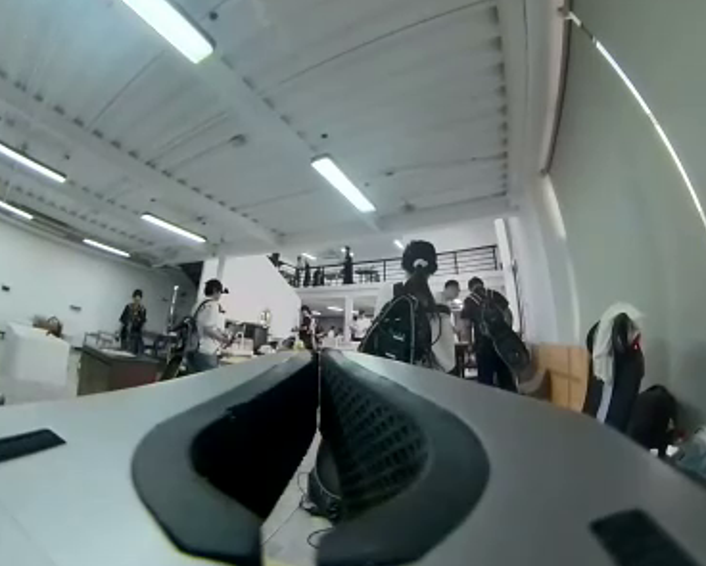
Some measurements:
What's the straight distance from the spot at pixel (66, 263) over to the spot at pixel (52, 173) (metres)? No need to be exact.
Estimated: 2.87 metres.
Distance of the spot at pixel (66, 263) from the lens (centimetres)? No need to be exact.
The spot at pixel (66, 263) sits about 458 centimetres away.
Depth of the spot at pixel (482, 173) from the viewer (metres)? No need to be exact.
The spot at pixel (482, 173) sits about 3.38 metres away.
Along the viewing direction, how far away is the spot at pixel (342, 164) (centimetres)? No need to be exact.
Estimated at 317 centimetres.
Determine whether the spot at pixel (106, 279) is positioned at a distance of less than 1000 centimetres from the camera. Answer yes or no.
yes
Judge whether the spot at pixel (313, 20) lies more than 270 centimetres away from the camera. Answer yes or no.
no
